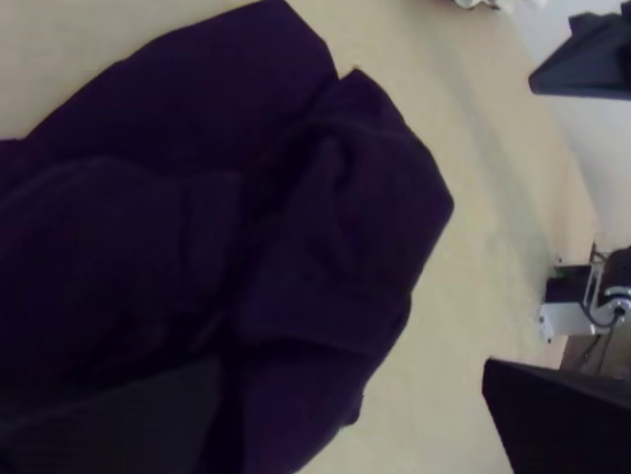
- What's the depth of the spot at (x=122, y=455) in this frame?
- Roughly 6.4 centimeters.
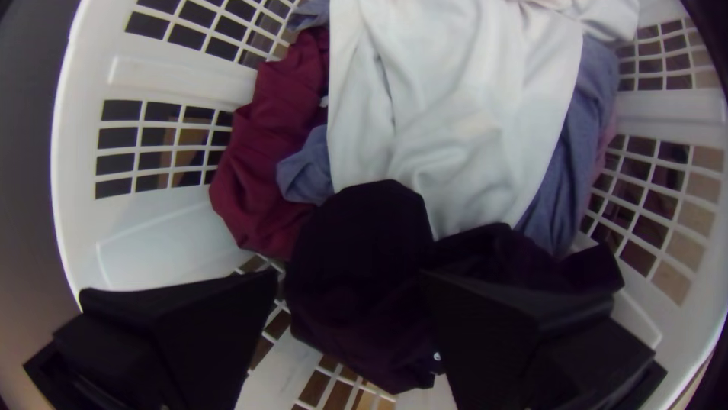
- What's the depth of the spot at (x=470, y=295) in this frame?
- Roughly 7.1 centimeters.
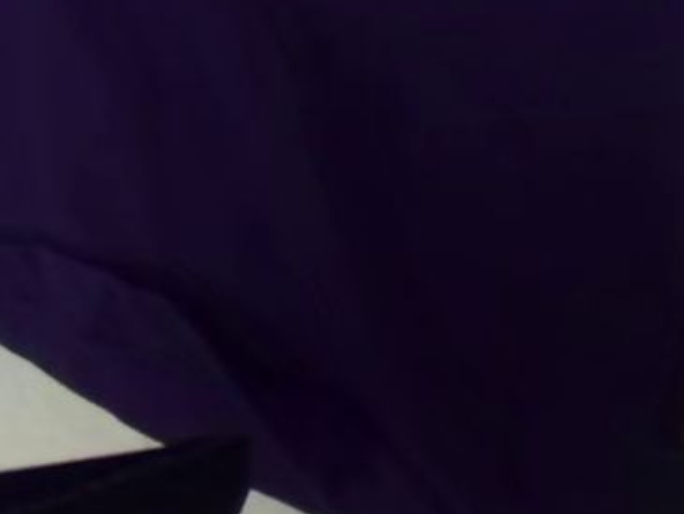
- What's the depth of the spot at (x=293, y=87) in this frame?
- Roughly 15.3 centimeters.
